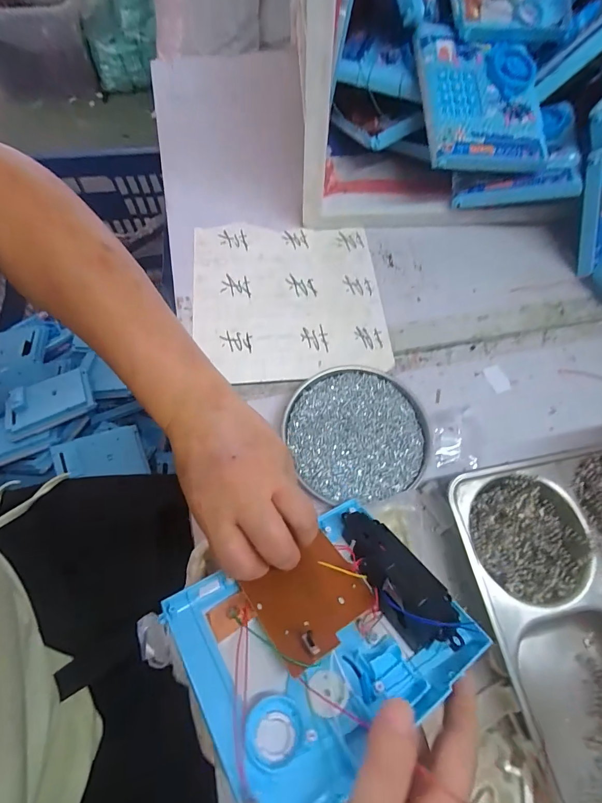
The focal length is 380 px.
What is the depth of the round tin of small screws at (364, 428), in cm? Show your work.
Edge pixels: (282, 437), (429, 437)
Real size ≈ 14.1 cm
Size in the image = 429 - 282 = 147 px
Depth = focal length · real size / size in the image = 380 · 14.1 / 147 = 36.4 cm
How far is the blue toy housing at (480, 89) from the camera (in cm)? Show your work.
Edge pixels: (444, 25), (444, 170)
Real size ≈ 15.5 cm
Size in the image = 170 - 25 = 145 px
Depth = focal length · real size / size in the image = 380 · 15.5 / 145 = 40.6 cm
